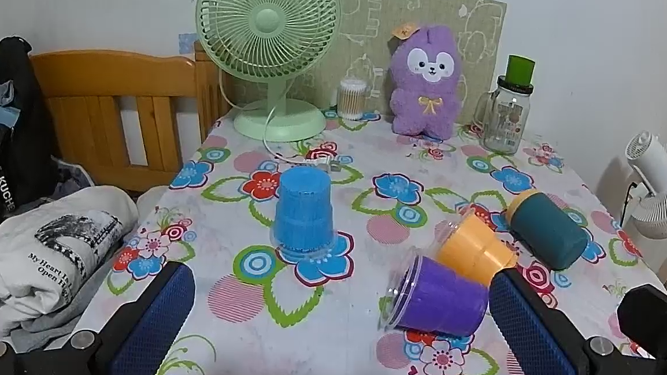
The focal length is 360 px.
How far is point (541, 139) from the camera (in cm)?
74.0
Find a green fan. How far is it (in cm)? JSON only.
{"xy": [266, 11], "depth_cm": 45.9}
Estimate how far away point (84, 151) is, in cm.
78.4
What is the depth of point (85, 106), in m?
0.721
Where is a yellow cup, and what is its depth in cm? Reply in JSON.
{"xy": [472, 251], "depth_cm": 32.5}
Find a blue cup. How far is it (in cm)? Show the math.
Location: (301, 227)
Opposite edges: (304, 166), (304, 252)
Span in the image = 252 - 166 = 86 px
Physical span ≈ 9.2 cm
Depth = focal length × physical span / span in the image = 360 × 9.2 / 86 = 38.5 cm
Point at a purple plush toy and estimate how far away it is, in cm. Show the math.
Location: (423, 63)
Opposite edges: (394, 82), (458, 82)
Span in the image = 458 - 394 = 64 px
Physical span ≈ 12.3 cm
Depth = focal length × physical span / span in the image = 360 × 12.3 / 64 = 69.2 cm
